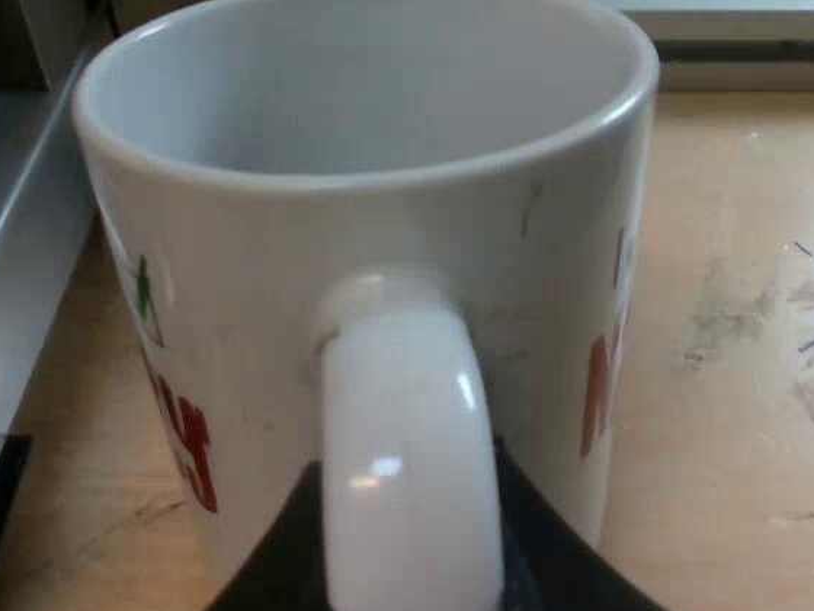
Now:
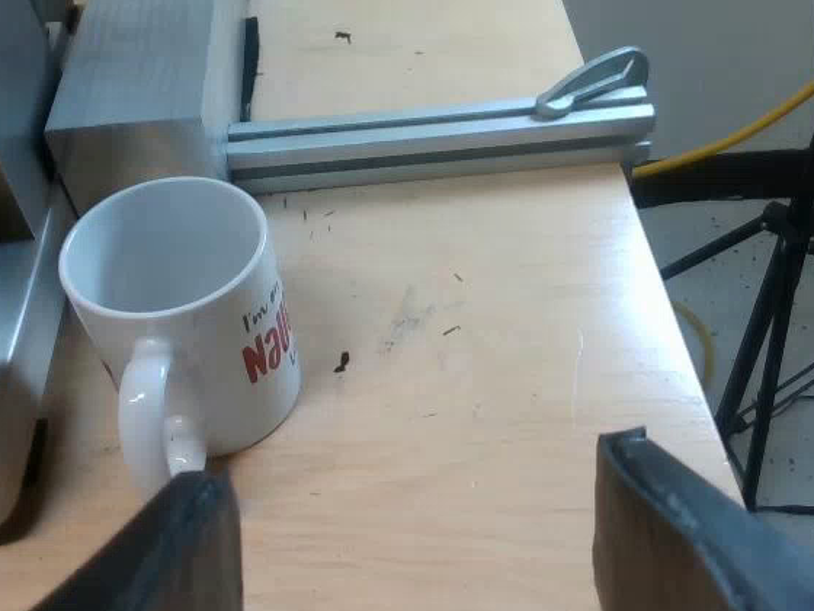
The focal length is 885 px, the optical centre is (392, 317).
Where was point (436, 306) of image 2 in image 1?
[773, 296]
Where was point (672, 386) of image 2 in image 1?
out of view
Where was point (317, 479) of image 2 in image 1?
out of view
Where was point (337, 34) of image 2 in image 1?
out of view
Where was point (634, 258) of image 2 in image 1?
out of view
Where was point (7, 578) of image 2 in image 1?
out of view
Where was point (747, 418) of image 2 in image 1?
out of view
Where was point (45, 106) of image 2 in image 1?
out of view
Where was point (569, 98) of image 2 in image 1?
out of view
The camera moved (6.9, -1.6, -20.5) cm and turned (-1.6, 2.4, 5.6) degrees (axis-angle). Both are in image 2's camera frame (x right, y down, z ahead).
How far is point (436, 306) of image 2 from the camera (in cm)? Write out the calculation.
Match in image 1: (773, 296)
Lens distortion: small
Without the rotation = (773, 296) rotated by (1.6, -2.4, -5.6) degrees = (725, 237)
Disparity in x = 725 - 436 = 289 px
Pixels from centre = 725 - 392 = 333 px
Depth = (focal length · move right - pixels from centre · move ahead) / disparity = (885 · 6.9 - 333 · (-20.5)) / 289 = (6106.5 - (-6826.5)) / 289 = 12933 / 289 = 44.8 cm
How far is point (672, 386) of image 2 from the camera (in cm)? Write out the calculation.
Match in image 1: out of view, so can't triangulate
Estimated depth ≈ 40.7 cm
